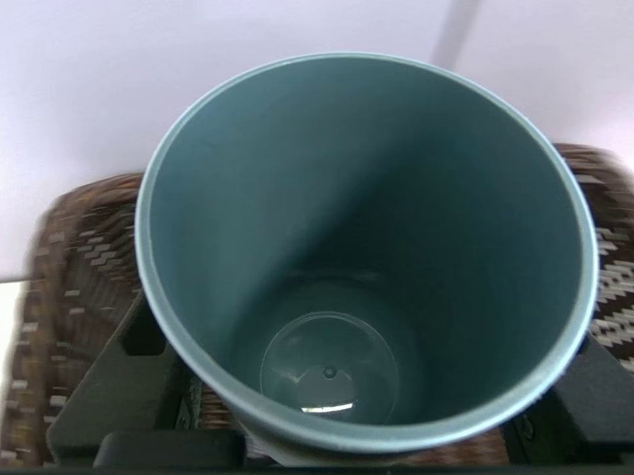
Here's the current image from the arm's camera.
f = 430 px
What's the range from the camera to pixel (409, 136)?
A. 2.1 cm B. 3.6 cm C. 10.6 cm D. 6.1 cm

C

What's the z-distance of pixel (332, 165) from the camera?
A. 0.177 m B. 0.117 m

B

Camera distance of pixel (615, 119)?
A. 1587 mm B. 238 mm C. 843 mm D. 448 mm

B

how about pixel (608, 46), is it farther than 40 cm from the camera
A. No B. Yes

A

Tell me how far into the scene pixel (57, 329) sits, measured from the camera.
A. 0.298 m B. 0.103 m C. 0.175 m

C

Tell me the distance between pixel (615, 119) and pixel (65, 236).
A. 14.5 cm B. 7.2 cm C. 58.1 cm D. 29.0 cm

D

